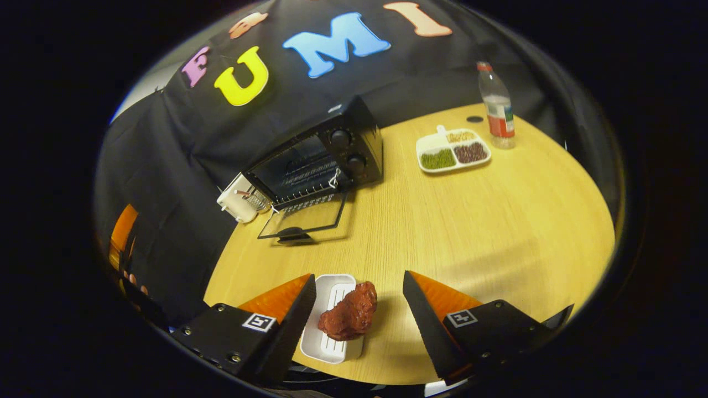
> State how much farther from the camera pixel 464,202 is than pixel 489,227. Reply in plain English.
Pixel 464,202 sits deeper in the scene than pixel 489,227, by 0.051 m.
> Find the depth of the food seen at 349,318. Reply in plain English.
In camera coordinates, the food seen at 349,318 has a depth of 0.144 m.
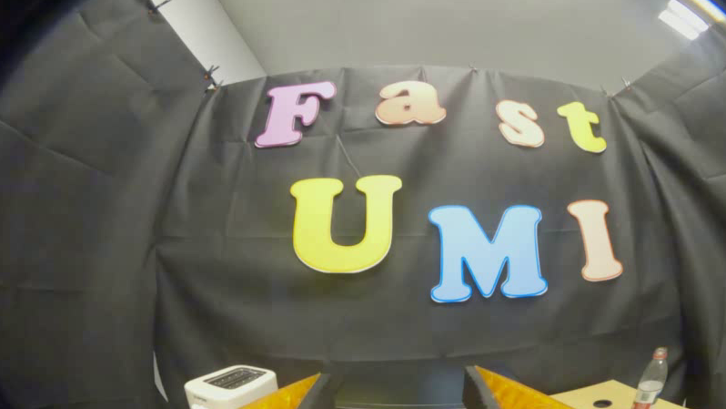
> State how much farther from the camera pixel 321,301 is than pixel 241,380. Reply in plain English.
Pixel 321,301 sits deeper in the scene than pixel 241,380, by 0.290 m.
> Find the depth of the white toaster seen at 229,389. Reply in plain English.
In camera coordinates, the white toaster seen at 229,389 has a depth of 0.440 m.
